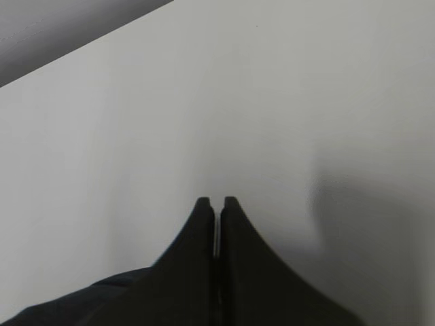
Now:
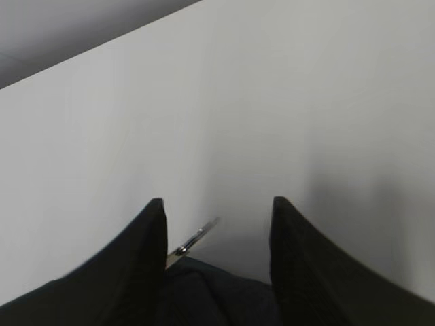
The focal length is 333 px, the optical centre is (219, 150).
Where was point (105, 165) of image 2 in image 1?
[86, 169]
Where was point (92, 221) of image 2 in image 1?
[73, 229]
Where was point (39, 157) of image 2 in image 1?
[19, 162]
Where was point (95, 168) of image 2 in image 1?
[76, 173]
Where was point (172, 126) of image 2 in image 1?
[155, 125]
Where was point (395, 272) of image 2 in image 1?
[396, 279]
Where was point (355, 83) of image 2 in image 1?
[347, 73]
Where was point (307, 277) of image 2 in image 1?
on the gripper
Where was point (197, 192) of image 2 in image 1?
[182, 195]
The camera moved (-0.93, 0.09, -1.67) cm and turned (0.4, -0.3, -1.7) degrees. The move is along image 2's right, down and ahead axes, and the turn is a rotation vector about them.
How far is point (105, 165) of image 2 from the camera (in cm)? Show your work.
Match in image 1: (86, 169)
Lens distortion: small
Corrected for the turn = (86, 169) rotated by (-0.4, 0.3, 1.7) degrees = (87, 167)
Parallax in x = 87 - 105 = -18 px
Pixels from centre = 87 - 219 = -132 px
Depth = (focal length * move right - pixels from centre * move ahead) / parallax = (333 * (-0.93) - (-132) * (-1.67)) / (-18) = (-309.69 - 220.44) / (-18) = -530.13 / (-18) = 29.5 cm
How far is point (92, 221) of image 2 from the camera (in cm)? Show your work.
Match in image 1: (73, 229)
Lens distortion: small
Corrected for the turn = (73, 229) rotated by (-0.4, 0.3, 1.7) degrees = (73, 227)
Parallax in x = 73 - 92 = -19 px
Pixels from centre = 73 - 219 = -146 px
Depth = (focal length * move right - pixels from centre * move ahead) / parallax = (333 * (-0.93) - (-146) * (-1.67)) / (-19) = (-309.69 - 243.82) / (-19) = -553.51 / (-19) = 29.1 cm
